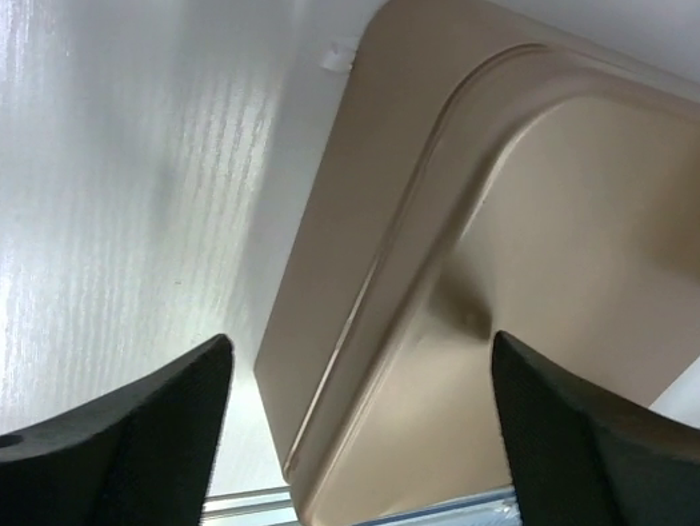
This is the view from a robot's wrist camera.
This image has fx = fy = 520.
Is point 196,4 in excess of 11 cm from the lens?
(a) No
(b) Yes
(b) Yes
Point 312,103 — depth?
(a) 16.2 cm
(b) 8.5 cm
(a) 16.2 cm
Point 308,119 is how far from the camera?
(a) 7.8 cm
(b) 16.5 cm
(b) 16.5 cm
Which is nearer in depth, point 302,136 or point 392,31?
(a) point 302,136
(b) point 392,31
(b) point 392,31
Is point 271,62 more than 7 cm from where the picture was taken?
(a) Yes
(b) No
(a) Yes
